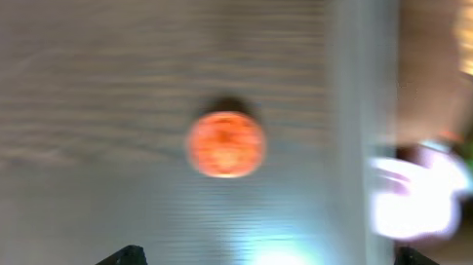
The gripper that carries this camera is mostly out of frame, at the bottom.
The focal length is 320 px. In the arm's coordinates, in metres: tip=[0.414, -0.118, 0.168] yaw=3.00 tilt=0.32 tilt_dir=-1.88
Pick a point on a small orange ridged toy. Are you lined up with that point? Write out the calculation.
Small orange ridged toy: at (225, 139)
Where the gripper would land: (251, 167)
Gap right in the image ≈ -0.019 m
Gap up in the image ≈ 0.021 m
Image right, in the arm's axes = (cos(yaw), sin(yaw)) = (cos(3.00), sin(3.00)) = (-0.990, 0.141)
Image up, in the arm's axes = (-sin(yaw), cos(yaw)) = (-0.141, -0.990)
Move = gap right · image right + gap up · image up = -0.019 · (-0.990, 0.141) + 0.021 · (-0.141, -0.990) = (0.016, -0.023) m
Target = tip + move = (0.414, -0.118) + (0.016, -0.023) = (0.430, -0.141) m
Length of the move = √(0.016² + (-0.023)²) = 0.028 m
Lined up (within 0.02 m)? 0.028 ≥ 0.02, so no
